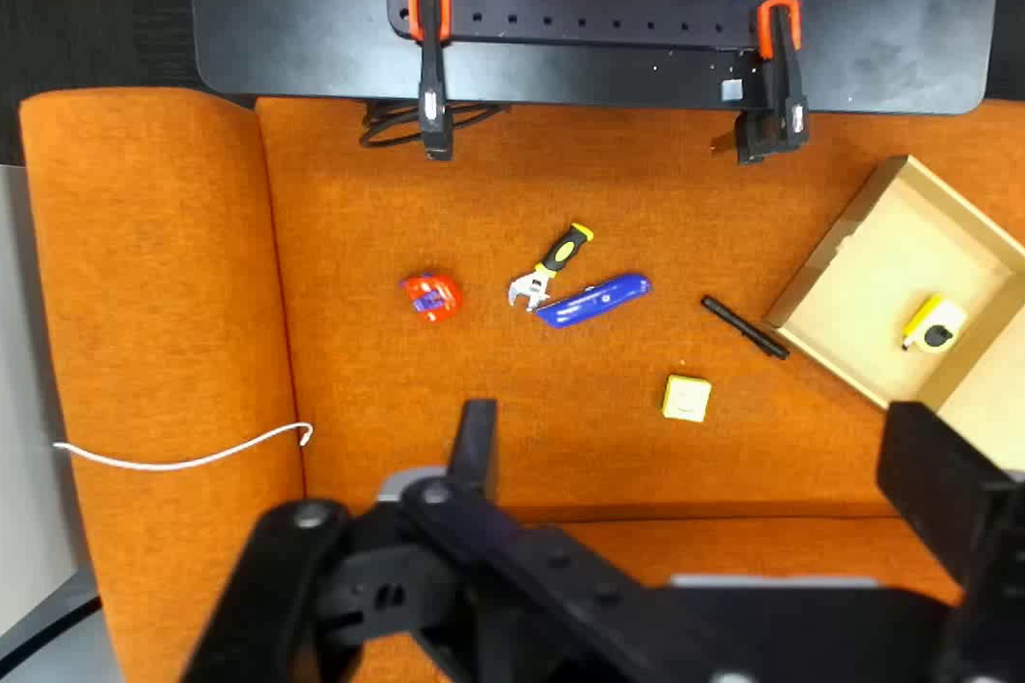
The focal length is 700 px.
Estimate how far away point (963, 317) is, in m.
0.87
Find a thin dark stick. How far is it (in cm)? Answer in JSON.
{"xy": [745, 327], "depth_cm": 87.3}
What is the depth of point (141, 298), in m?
0.72
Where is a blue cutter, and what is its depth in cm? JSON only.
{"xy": [596, 299], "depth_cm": 86.0}
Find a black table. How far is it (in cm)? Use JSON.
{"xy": [601, 74], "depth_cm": 54.0}
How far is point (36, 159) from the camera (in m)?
0.68
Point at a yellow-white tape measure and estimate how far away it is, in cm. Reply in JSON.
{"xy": [936, 323], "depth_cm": 87.2}
